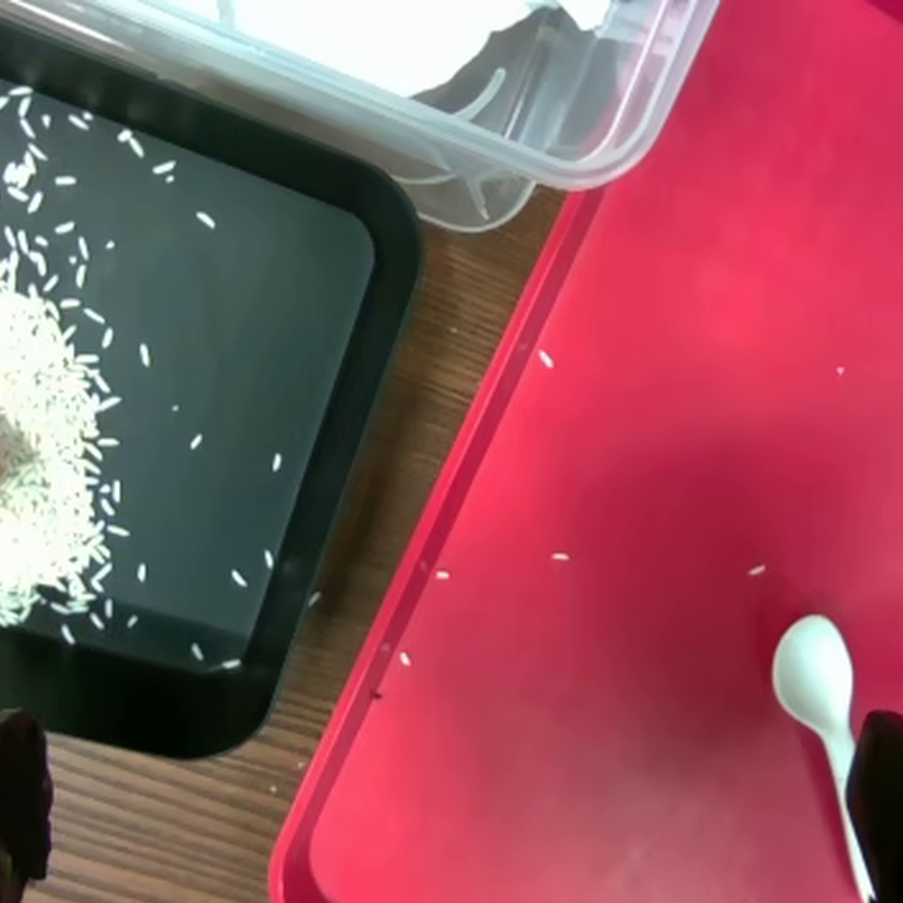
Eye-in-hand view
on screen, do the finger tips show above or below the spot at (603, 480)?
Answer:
below
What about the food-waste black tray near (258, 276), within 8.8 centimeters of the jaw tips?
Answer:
nope
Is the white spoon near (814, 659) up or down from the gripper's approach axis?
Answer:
down
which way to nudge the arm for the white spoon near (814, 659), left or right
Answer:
right
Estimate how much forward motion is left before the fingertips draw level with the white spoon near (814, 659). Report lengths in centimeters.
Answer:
18.3 centimeters
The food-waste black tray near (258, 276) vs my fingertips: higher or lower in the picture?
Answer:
higher
